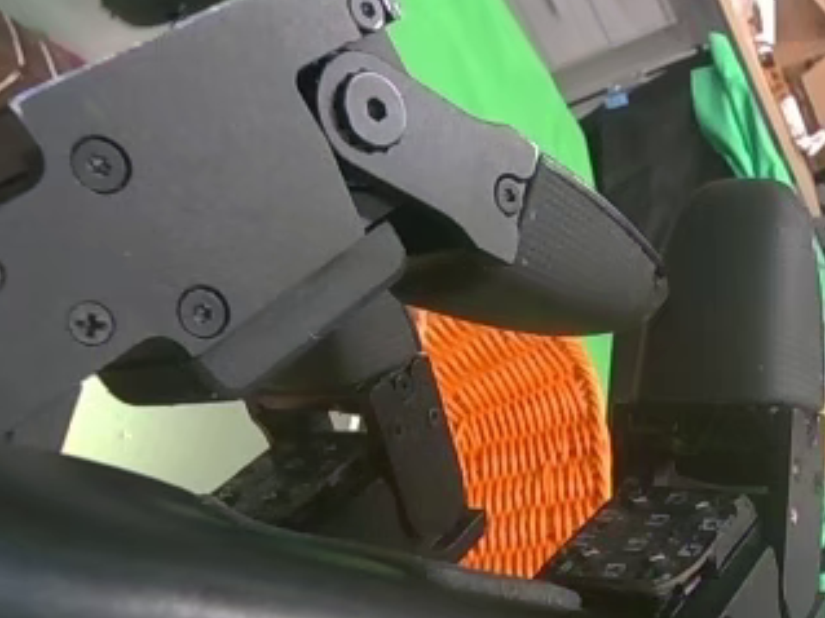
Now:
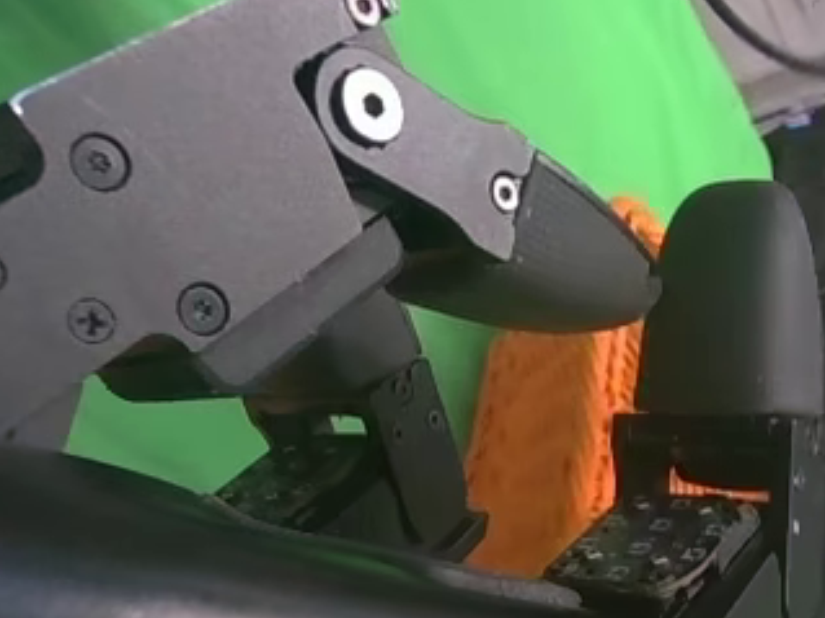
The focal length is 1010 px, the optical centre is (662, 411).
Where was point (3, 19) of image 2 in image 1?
out of view
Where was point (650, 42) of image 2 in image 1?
[455, 28]
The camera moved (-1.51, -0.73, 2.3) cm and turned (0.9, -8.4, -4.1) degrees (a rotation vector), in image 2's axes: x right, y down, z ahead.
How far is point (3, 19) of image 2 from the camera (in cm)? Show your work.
In image 1: out of view, so can't triangulate
Depth ≈ 28.5 cm
